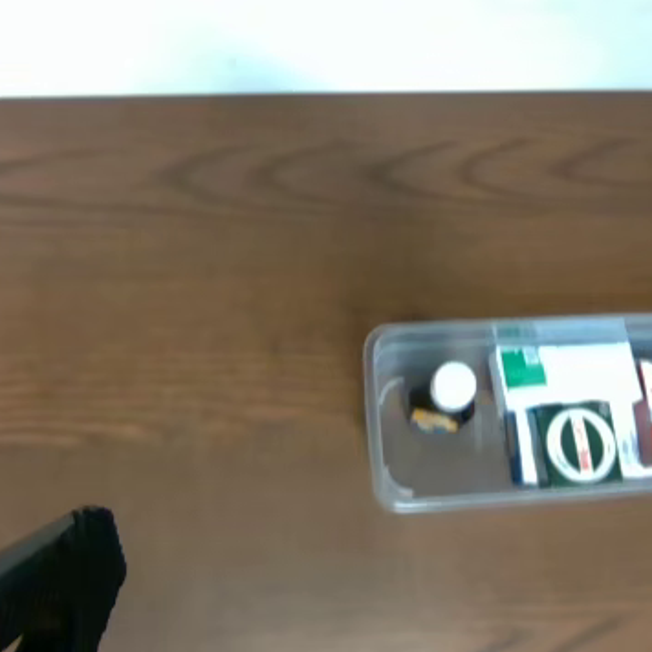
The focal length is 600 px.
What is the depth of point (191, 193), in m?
0.58
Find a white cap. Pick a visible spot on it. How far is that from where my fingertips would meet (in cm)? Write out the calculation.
Where the fingertips would meet: pixel (380, 536), depth ≈ 9.5 cm
White cap: pixel (453, 380), depth ≈ 41.6 cm
Ahead = object depth - fingertip depth = 41.6 - 9.5 = 32.1 cm
Right of the fingertips ≈ 4.7 cm
Down from the fingertips ≈ 0.4 cm
Total distance = sqrt(ahead^2 + right^2 + down^2) = sqrt(32.1^2 + 4.7^2 + 0.4^2) = 32.4 cm
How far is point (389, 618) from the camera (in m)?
0.47
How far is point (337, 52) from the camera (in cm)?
58.5
